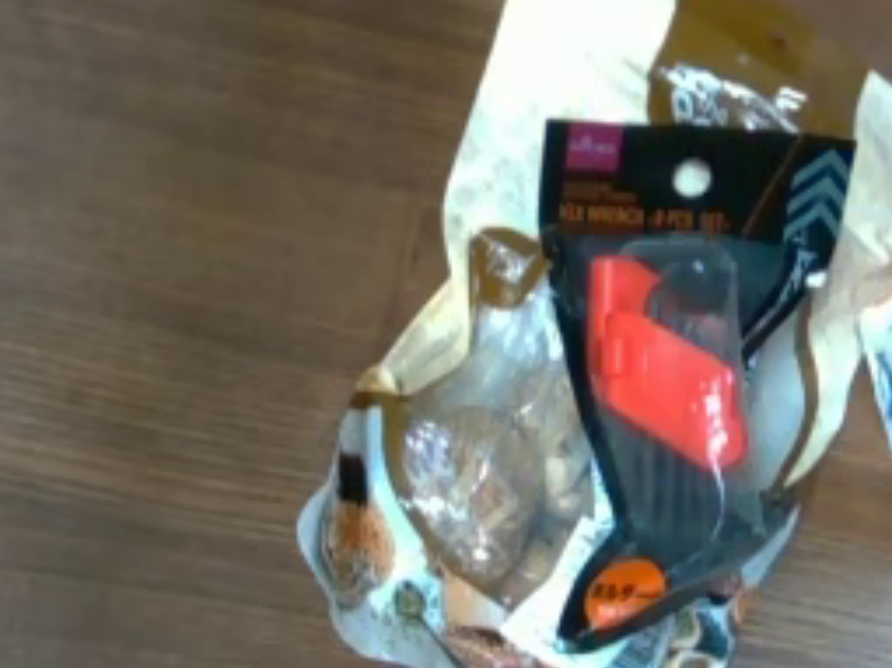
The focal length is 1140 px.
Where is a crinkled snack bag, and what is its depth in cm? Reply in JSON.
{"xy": [501, 491], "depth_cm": 29.0}
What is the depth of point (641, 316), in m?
0.287
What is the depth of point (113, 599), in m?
0.299
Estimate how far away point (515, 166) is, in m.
0.301
